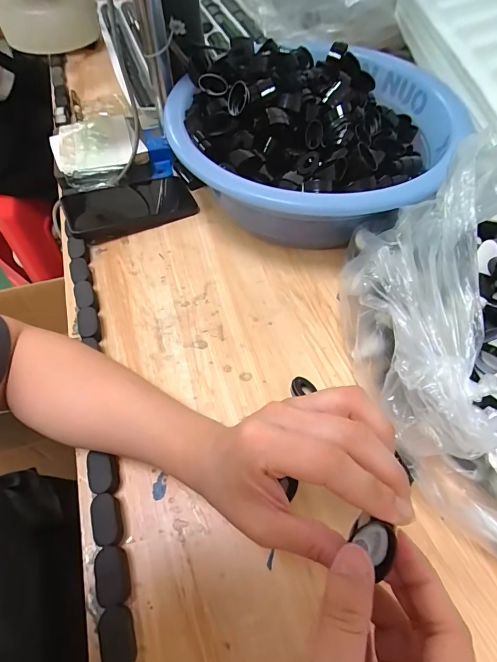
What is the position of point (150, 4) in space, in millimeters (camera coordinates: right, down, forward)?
(-180, -598, 658)

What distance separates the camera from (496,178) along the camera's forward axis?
0.32 meters

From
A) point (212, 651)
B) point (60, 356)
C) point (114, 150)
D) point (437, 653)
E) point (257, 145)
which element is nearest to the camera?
point (437, 653)

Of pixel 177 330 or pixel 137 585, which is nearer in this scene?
pixel 137 585

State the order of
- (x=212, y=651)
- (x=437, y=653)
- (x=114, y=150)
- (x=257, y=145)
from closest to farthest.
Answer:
(x=437, y=653) < (x=212, y=651) < (x=257, y=145) < (x=114, y=150)

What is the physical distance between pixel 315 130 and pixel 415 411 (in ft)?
1.23

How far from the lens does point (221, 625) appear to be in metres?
0.25

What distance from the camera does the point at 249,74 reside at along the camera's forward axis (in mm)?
466

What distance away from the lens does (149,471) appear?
309mm

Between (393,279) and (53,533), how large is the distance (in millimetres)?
388

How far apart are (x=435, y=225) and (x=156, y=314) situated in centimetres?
28.4

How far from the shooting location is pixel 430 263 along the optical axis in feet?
0.94

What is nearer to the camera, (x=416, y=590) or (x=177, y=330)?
(x=416, y=590)

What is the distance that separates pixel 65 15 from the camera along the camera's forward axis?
34.5cm

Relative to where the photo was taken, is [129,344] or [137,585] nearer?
[137,585]

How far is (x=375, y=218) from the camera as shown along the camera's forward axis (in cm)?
39.5

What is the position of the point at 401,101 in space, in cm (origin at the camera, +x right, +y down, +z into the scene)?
(22.0, -33.1, 51.8)

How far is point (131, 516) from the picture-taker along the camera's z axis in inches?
11.50

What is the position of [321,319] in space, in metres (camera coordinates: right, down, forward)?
(0.081, -0.012, 0.400)

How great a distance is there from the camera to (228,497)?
19.6 cm

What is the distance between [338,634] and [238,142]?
427 millimetres

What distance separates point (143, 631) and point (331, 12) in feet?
2.83

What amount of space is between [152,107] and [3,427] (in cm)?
58.2
